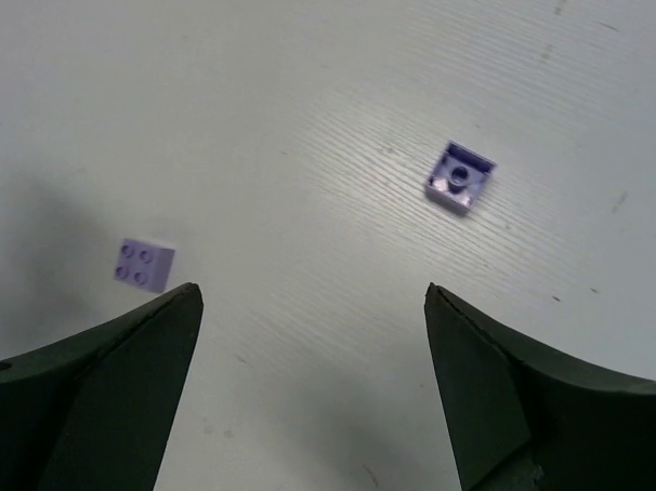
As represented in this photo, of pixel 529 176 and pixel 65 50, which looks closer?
pixel 529 176

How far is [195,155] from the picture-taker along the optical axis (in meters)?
0.318

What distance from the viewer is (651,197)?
0.807 ft

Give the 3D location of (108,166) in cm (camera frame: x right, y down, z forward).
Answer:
(-17.4, -6.3, 33.5)

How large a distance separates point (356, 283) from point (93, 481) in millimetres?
210

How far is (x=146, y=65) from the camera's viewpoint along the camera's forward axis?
33.5 centimetres

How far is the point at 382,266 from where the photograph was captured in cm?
27.9

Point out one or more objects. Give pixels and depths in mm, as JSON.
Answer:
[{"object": "upturned brick", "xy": [460, 176], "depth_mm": 263}]

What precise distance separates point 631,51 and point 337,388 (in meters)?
0.279

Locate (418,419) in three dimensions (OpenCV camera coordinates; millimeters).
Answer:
(57, 110, 266)

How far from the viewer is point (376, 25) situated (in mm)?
294

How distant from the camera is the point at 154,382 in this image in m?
0.110

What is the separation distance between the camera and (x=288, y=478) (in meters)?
0.281

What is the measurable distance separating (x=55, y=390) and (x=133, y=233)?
0.906 ft

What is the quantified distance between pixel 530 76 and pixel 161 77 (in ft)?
0.879

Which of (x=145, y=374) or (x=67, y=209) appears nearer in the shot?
(x=145, y=374)

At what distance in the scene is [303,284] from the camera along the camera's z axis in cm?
29.0

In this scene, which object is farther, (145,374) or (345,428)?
(345,428)
